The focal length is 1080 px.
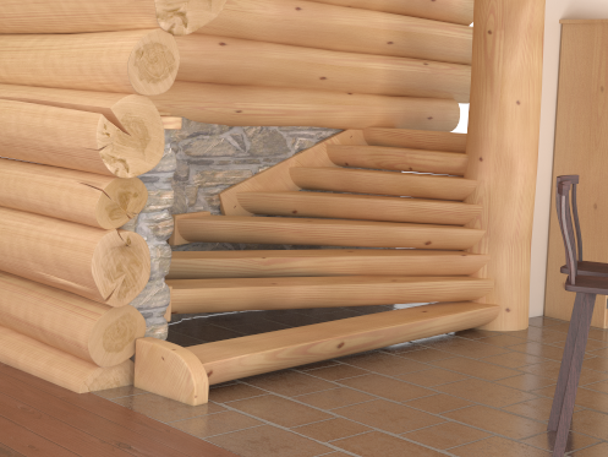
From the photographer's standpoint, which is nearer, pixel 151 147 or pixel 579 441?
pixel 579 441

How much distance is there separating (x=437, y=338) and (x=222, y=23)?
273 cm

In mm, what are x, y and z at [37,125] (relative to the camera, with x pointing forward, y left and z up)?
(6243, 1506, 586)

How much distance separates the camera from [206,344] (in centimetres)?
642

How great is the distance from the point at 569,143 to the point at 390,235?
1737mm

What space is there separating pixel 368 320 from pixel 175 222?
5.02 feet

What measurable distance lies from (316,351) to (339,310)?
2010 millimetres

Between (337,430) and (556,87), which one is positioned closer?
(337,430)

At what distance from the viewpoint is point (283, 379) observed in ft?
21.3

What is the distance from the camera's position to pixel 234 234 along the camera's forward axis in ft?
25.6

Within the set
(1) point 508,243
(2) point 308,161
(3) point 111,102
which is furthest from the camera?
(2) point 308,161

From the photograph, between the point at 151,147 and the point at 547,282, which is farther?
the point at 547,282

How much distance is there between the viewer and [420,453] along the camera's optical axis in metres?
5.23

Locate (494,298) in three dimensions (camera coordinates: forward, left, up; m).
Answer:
(8.12, -1.43, -0.52)

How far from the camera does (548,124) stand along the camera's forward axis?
8.58 meters

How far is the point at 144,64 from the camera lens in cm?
584

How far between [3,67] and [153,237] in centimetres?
159

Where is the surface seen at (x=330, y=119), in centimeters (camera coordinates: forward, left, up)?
(863, -22, 87)

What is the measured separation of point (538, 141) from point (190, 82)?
2664 millimetres

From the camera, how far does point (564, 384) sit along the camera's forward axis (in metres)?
5.64

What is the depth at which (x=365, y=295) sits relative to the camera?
7423mm

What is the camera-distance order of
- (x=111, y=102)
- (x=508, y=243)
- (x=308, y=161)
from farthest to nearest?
(x=308, y=161)
(x=508, y=243)
(x=111, y=102)

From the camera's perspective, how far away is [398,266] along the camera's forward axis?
309 inches
